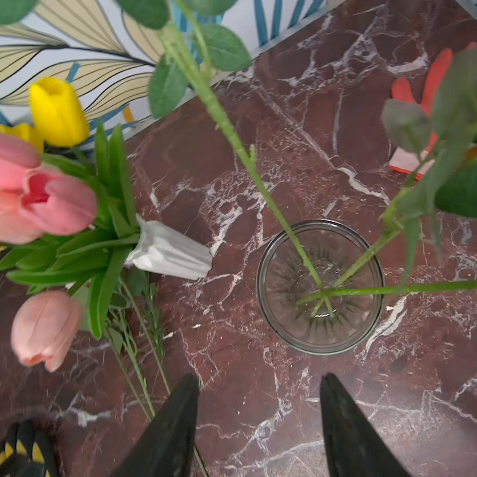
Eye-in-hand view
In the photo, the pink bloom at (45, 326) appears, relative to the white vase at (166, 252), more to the left.
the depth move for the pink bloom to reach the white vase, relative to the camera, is farther
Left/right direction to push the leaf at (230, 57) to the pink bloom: left.
